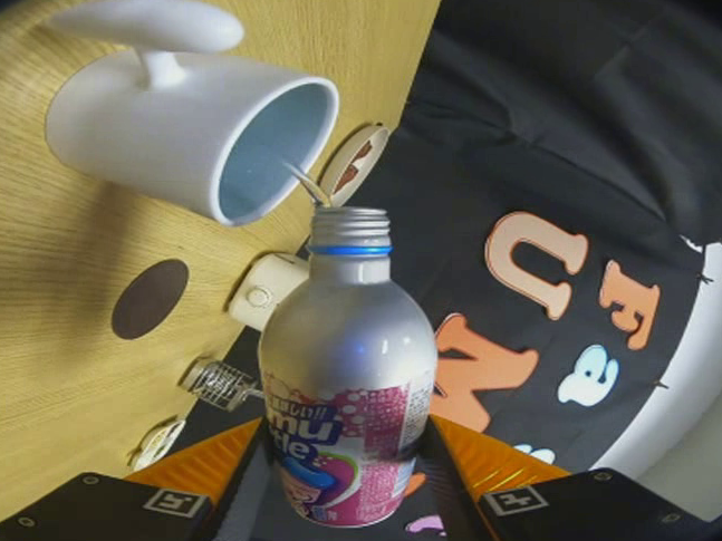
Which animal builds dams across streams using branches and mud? The beaver
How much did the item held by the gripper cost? I can't tell its price from the photo.
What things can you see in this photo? I can see a white cup, a silver bottle with a pink label held in a gripper, a wire object, a dark round spot on a wooden surface, and colourful letters on black cloth.
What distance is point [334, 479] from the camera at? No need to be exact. around 11 cm
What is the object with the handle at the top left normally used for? It is a cup, normally used for holding and drinking liquids.
